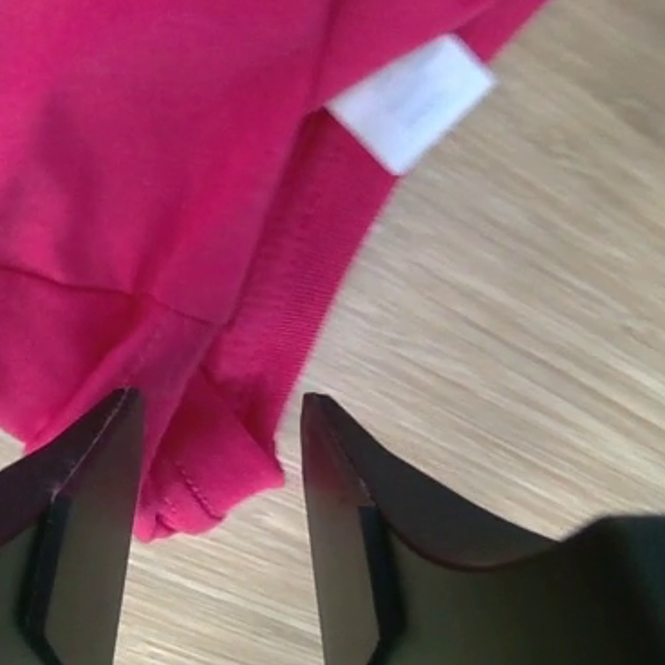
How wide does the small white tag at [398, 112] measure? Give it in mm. 17
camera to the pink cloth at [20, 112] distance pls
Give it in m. 0.143
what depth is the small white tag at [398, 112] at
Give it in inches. 5.5
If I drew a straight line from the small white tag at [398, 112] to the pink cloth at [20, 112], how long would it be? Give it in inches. 3.0
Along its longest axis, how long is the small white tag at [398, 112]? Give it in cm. 2.6
